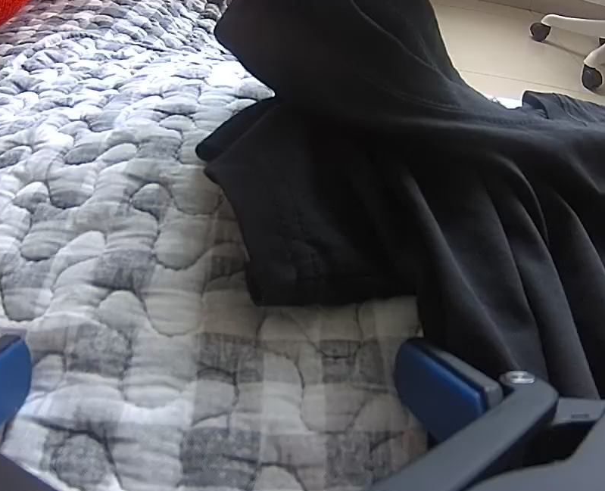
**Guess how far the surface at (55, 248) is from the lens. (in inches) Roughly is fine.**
about 7 inches

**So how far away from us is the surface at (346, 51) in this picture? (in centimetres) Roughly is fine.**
about 17 centimetres

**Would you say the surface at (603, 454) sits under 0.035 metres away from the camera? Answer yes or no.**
no

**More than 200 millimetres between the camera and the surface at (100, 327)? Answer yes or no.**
no

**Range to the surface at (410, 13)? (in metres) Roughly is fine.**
about 0.17 metres

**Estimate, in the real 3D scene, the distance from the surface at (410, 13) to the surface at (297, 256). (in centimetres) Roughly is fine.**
about 9 centimetres

